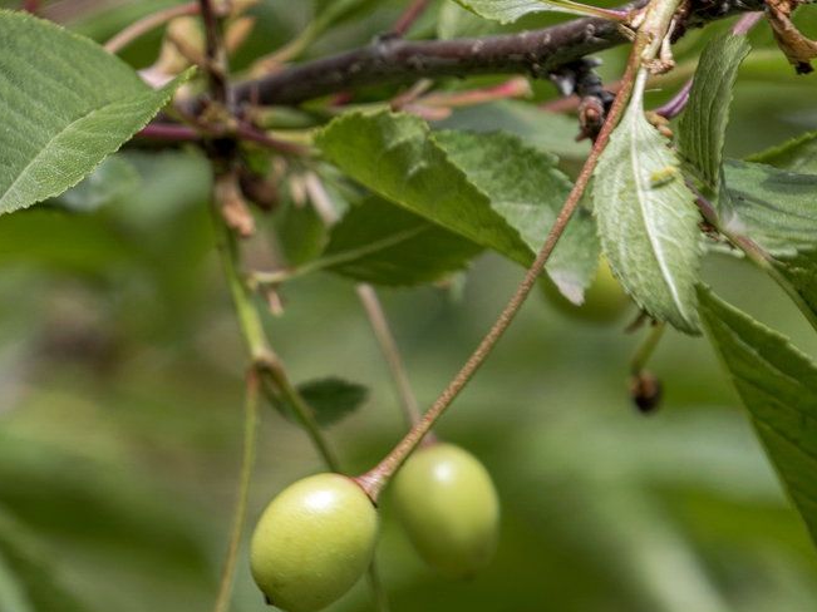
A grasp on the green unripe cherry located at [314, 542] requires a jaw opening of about 0.4 in.
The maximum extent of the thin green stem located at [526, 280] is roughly 1.8 in.
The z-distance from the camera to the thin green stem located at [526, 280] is 7.1 in.
